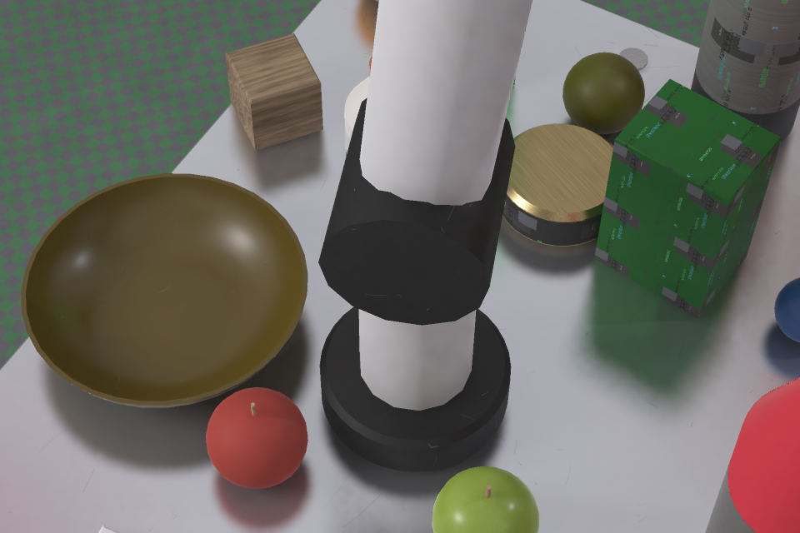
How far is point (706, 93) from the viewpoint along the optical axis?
1.108 meters

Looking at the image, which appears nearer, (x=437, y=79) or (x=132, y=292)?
(x=437, y=79)

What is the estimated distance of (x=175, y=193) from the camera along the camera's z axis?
106.5 centimetres

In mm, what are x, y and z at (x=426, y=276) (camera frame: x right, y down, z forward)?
(13, 5, 825)

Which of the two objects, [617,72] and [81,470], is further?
[617,72]

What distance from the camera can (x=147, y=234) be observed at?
3.500 feet

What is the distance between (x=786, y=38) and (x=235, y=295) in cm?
39.2

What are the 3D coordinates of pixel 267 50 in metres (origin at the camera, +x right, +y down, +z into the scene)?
(-0.091, -0.149, 1.113)

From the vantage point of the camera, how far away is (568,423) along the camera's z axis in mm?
997

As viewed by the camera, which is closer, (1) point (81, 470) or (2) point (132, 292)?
(1) point (81, 470)

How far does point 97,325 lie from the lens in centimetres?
103.3

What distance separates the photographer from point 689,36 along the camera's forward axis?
245.8cm

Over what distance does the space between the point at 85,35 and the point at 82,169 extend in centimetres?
26.6

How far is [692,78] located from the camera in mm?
1169

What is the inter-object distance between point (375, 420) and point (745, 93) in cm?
34.5

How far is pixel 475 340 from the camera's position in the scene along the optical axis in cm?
99.1

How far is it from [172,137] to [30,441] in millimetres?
1380

